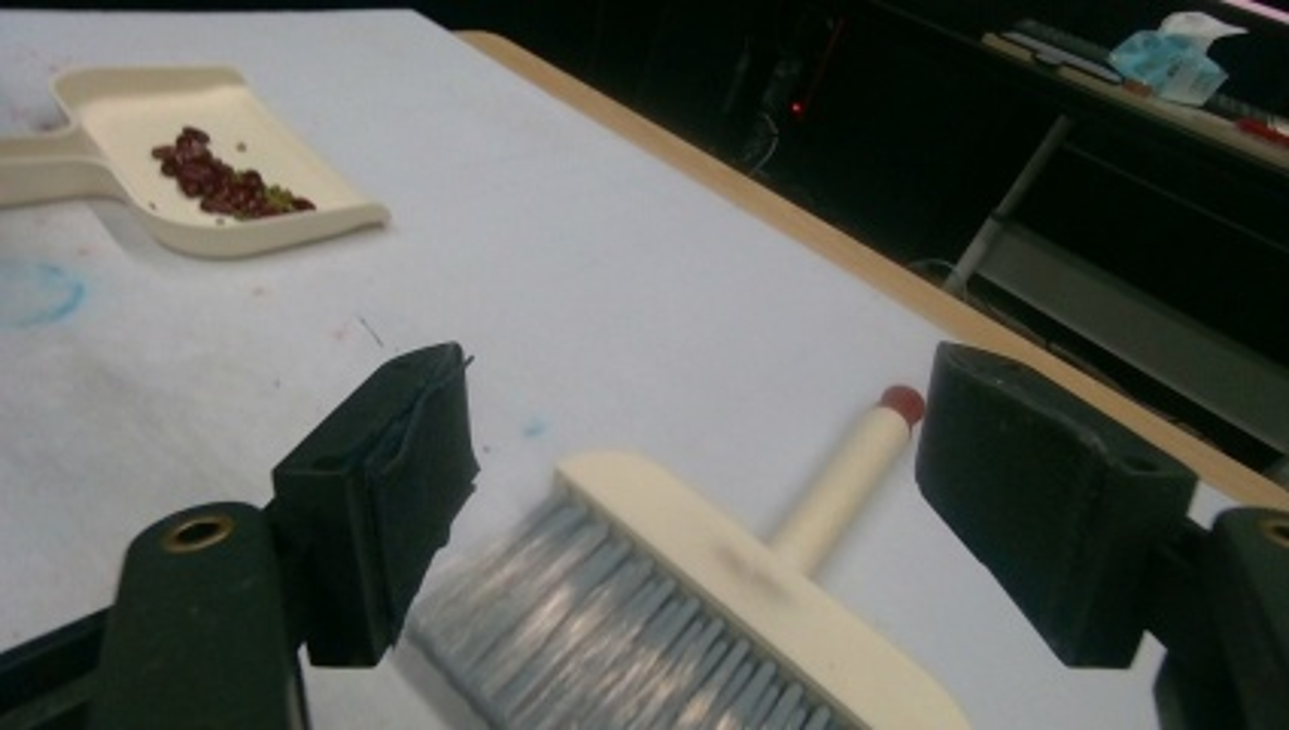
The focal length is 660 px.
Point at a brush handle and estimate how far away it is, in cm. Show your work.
Position in the image: (870, 448)
Opposite edges: (830, 462), (870, 491)
Size in the image = sqrt((870 - 830)**2 + (491 - 462)**2) = 49 px
True size ~ 1.9 cm
Distance = focal length * true size / size in the image = 660 * 1.9 / 49 = 25.6 cm
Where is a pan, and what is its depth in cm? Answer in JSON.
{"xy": [126, 104], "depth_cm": 37.4}
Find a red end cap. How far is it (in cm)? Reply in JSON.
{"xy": [901, 399], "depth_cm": 30.9}
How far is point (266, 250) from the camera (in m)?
0.307
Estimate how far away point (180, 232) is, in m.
0.286
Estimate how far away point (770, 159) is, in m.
1.947
